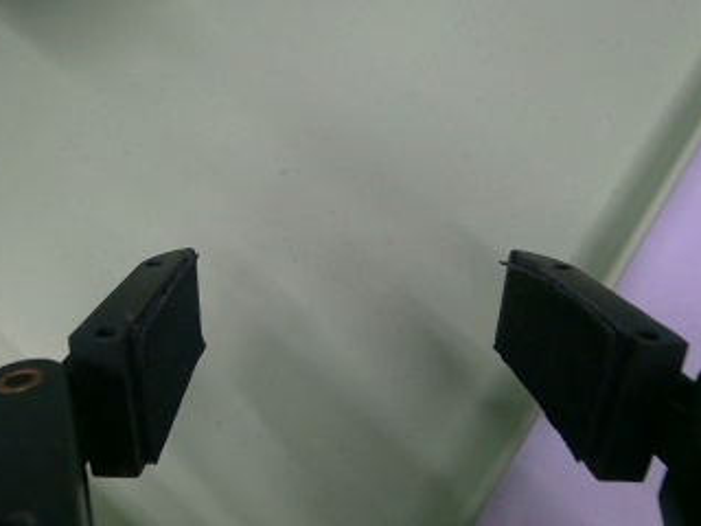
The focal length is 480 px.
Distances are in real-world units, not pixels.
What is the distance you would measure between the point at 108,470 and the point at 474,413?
0.339 feet

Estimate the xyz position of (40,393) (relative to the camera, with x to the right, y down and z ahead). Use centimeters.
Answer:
(-4.1, 1.7, 6.0)

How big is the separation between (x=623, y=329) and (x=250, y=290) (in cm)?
10.4

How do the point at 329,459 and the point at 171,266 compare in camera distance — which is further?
the point at 329,459

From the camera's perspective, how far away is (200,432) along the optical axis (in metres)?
0.136

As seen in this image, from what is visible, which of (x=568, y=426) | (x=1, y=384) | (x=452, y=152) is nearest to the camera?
(x=1, y=384)

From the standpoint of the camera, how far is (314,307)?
0.149 m

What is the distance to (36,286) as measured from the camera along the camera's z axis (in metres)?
0.146

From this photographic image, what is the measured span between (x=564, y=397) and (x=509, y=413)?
0.191ft

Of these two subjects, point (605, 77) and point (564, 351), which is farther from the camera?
point (605, 77)

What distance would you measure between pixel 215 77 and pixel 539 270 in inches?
5.31

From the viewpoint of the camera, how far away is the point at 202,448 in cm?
13.5

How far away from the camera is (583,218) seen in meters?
0.160

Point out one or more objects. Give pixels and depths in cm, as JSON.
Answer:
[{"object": "tray floor", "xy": [316, 141], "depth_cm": 16.5}]

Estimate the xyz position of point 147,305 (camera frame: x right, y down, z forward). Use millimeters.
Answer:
(-33, 7, 74)

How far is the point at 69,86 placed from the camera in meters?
0.168

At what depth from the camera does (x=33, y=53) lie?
172 mm

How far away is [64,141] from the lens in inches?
6.37
